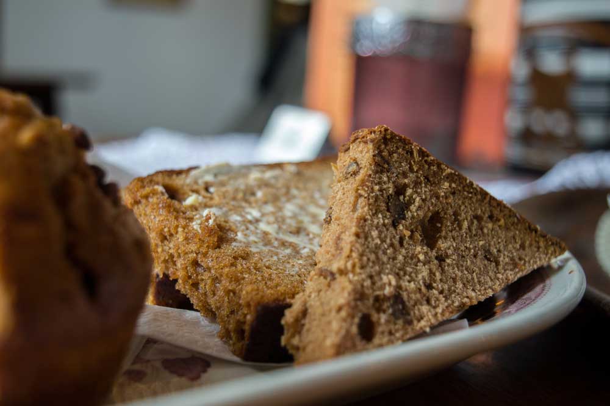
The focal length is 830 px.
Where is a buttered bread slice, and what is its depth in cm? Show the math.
Location: (234, 243)
Edges: (192, 168), (289, 357)
Span in pixels = sqrt((289 - 192)^2 + (357 - 168)^2) = 212 px
True span: about 6.2 cm
Depth = focal length * true span / span in pixels = 830 * 6.2 / 212 = 24.3 cm
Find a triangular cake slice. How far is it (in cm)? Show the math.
Location: (404, 250)
Edges: (282, 321), (495, 199)
Span in pixels = sqrt((495 - 282)^2 + (321 - 199)^2) = 245 px
True span: about 6.3 cm
Depth = focal length * true span / span in pixels = 830 * 6.3 / 245 = 21.3 cm
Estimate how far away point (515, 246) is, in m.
0.235
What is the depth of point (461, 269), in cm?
22.0
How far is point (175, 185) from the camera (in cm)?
25.8
